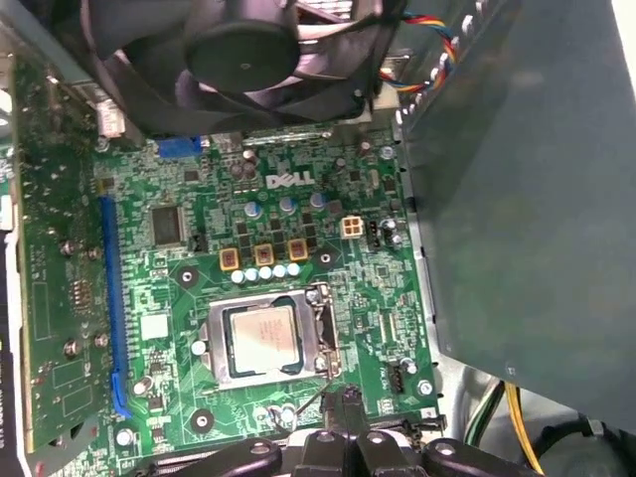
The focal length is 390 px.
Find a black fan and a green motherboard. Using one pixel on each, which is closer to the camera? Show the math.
Black fan: pixel (191, 67), depth ≈ 12.3 cm
Green motherboard: pixel (261, 278), depth ≈ 21.4 cm
Depths: 12.3 < 21.4
Closer to the camera: black fan
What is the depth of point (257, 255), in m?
0.207
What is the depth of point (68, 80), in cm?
17.6
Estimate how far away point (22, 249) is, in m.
0.137
